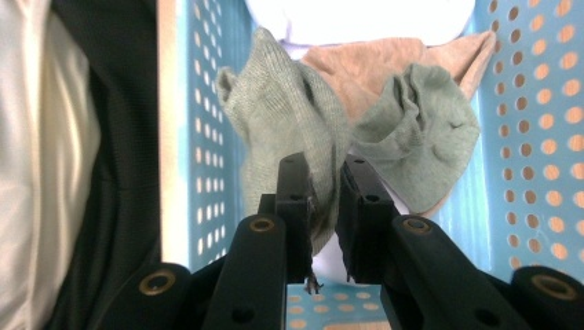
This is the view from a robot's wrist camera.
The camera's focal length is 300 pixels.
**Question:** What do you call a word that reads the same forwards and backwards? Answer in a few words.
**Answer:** A palindrome

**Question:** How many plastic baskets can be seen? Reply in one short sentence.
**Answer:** There is one plastic basket.

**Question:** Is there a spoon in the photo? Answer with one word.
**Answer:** No

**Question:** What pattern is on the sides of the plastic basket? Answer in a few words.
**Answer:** Rows of round holes

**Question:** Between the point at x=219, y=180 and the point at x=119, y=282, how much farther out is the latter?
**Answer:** 5.2 centimetres

